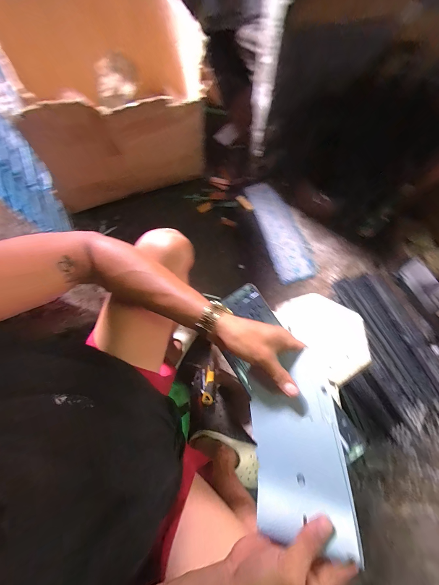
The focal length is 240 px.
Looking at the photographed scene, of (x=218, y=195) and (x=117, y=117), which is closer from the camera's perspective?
(x=117, y=117)

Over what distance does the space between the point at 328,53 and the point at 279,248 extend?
535 millimetres

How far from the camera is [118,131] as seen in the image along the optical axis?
56.8cm

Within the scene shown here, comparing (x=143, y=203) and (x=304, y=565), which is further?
(x=143, y=203)

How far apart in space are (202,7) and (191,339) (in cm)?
107.5

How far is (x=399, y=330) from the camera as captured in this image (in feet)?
2.455

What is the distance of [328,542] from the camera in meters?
0.246

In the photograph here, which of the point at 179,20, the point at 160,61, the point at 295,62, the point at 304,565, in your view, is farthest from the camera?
the point at 160,61

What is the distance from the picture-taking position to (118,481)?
33.5 cm

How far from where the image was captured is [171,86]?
0.906 metres

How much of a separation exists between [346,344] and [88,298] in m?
0.740

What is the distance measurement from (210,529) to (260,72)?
3.402 feet

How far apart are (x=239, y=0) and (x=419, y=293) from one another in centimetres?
116.1

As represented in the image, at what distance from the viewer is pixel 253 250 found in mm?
886

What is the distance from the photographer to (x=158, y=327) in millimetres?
508

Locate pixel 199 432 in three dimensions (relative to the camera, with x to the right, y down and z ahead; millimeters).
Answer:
(-62, 427, 717)

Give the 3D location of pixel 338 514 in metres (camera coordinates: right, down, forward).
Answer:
(0.129, 0.239, 0.254)

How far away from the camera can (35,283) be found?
0.267m

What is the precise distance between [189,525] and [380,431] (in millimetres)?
626

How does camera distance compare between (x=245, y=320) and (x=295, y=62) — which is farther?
(x=295, y=62)

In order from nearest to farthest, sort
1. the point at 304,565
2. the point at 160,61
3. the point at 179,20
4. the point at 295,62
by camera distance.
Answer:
the point at 304,565 < the point at 295,62 < the point at 179,20 < the point at 160,61

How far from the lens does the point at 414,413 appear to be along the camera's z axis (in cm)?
68.0

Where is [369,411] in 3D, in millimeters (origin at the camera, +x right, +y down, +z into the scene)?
(466, 367, 730)
